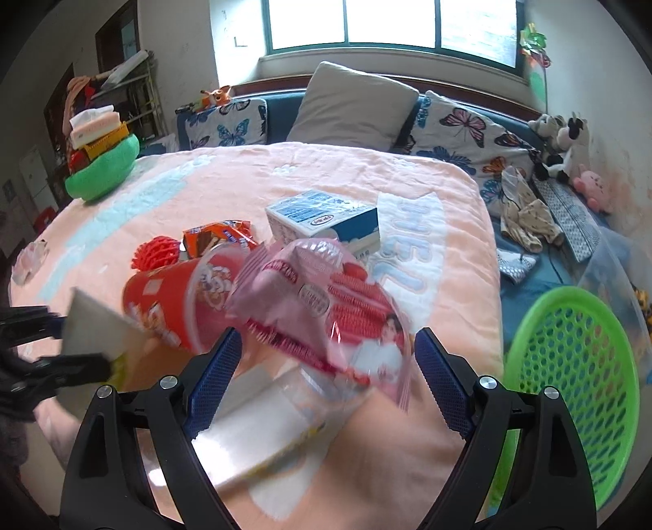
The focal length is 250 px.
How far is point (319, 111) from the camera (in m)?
0.995
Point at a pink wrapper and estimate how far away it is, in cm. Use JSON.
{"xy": [306, 299], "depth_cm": 12.9}
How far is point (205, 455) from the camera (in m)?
0.123
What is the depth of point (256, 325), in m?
0.103
